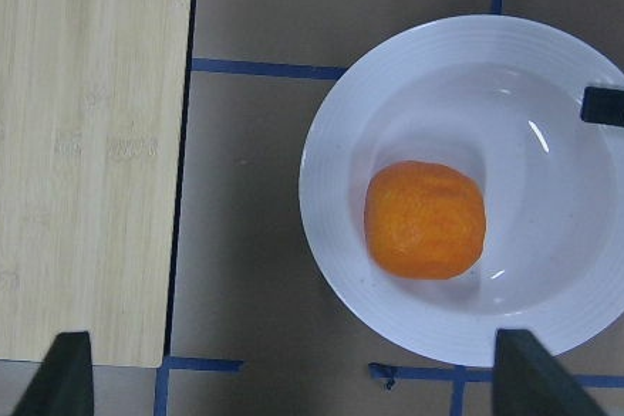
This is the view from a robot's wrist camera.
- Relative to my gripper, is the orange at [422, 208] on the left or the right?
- right
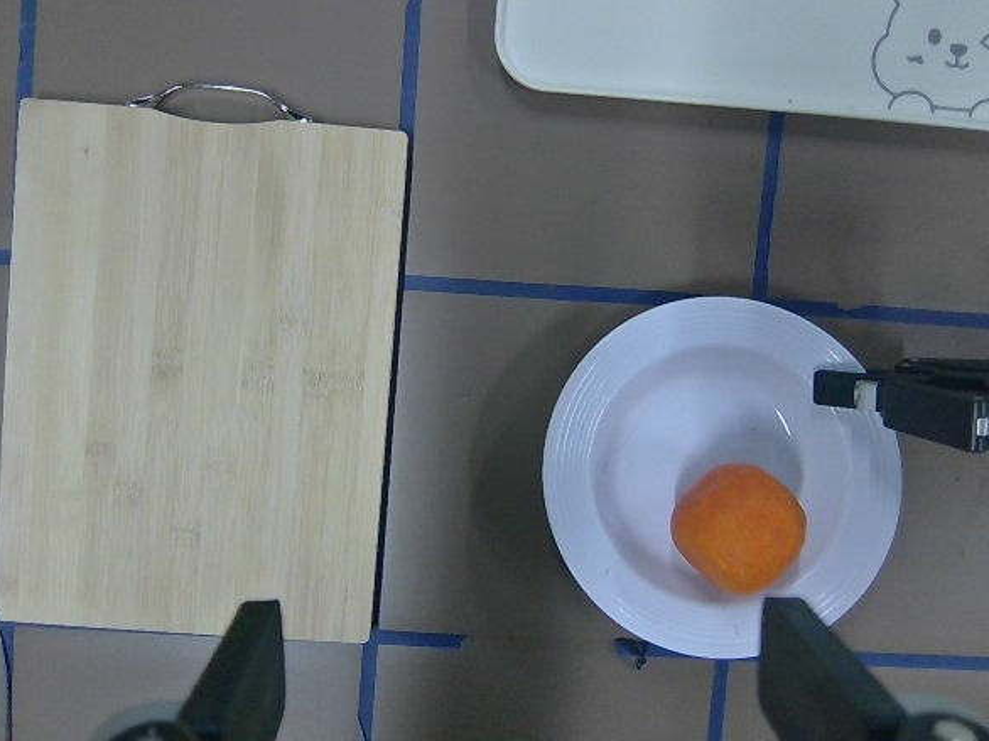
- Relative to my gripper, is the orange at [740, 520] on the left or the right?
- right
